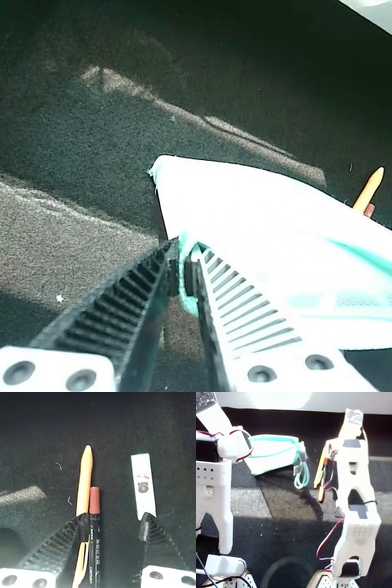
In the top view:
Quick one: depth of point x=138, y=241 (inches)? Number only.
12.0
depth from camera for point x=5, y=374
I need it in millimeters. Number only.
71
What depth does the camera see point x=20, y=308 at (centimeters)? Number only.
28.2
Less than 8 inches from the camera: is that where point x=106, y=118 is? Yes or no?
No.
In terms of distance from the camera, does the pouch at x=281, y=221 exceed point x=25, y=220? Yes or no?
No.
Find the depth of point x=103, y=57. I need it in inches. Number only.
12.7
